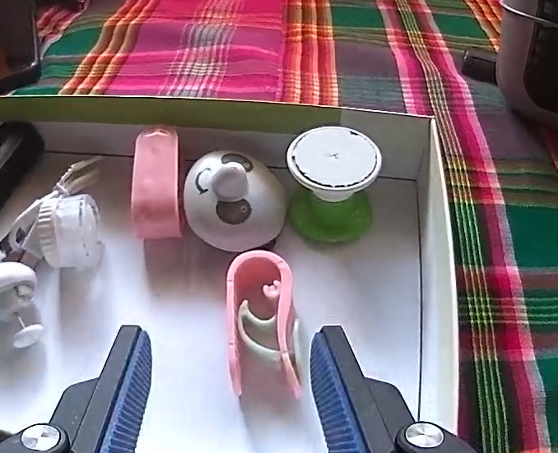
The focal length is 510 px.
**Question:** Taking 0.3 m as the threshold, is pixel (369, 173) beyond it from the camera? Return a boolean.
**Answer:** false

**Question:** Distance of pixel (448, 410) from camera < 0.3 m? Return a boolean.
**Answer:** true

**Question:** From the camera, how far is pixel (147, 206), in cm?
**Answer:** approximately 18.4 cm

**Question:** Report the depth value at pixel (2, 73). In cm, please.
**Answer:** approximately 28.0 cm

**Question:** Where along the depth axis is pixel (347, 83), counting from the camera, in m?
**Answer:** approximately 0.273 m

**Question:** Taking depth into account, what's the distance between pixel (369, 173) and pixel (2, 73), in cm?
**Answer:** approximately 24.6 cm

